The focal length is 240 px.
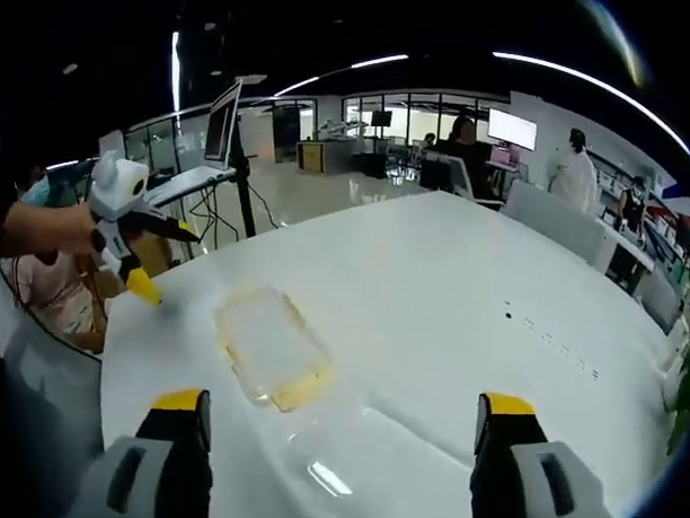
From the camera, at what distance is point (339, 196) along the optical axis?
346.5cm

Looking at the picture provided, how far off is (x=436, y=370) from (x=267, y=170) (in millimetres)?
5618

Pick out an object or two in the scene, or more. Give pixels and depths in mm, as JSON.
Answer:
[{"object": "container", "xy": [270, 347], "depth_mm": 264}, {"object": "stand", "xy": [245, 200], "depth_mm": 737}]

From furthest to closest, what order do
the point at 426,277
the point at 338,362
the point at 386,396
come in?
the point at 426,277 > the point at 338,362 > the point at 386,396

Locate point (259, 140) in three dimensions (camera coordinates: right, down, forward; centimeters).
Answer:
(-215.6, -310.0, 529.8)

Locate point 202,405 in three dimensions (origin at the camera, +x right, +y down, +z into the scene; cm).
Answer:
(-6.2, 6.1, 7.4)

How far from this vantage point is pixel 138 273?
0.19 meters

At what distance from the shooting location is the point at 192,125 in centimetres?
419.3

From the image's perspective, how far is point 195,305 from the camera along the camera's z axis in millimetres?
323

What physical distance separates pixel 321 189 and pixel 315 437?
3916 mm

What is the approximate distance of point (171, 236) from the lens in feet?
0.97

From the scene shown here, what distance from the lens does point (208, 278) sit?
0.39 metres

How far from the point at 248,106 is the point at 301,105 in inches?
54.00

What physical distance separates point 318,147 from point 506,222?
4533mm

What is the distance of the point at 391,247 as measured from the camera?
48.9cm

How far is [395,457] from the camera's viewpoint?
154mm

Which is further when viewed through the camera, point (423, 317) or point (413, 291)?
point (413, 291)
